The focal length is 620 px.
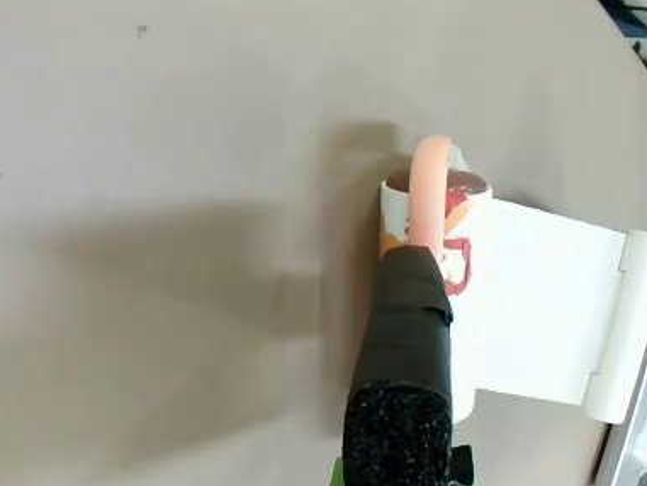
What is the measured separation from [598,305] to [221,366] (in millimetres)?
216

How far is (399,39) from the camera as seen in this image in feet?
0.80

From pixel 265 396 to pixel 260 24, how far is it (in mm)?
135

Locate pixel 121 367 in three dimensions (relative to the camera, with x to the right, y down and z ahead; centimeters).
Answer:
(-6.3, 3.8, 18.1)

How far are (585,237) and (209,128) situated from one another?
0.22 meters

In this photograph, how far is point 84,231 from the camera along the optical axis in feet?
0.54

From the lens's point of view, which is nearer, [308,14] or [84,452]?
[84,452]

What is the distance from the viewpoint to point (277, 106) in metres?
0.21

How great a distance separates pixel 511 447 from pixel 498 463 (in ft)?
0.06

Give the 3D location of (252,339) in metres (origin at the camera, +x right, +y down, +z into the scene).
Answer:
(-0.026, 0.034, 0.219)

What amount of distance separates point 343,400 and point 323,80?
0.14 meters

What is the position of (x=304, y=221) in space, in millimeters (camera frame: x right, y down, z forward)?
(-7, -8, 227)

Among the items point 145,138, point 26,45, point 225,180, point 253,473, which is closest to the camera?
point 26,45

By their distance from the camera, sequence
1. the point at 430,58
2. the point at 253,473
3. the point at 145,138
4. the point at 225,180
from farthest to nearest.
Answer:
1. the point at 430,58
2. the point at 253,473
3. the point at 225,180
4. the point at 145,138

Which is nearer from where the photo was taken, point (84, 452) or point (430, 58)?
point (84, 452)

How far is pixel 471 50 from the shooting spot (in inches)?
11.20

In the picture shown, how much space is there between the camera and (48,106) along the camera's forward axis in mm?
149

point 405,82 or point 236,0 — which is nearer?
point 236,0

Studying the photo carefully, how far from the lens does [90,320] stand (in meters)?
0.17

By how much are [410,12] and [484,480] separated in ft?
1.05

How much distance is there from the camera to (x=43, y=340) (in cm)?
16.0

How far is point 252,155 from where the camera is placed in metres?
0.20

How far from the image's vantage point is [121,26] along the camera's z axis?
0.521 ft
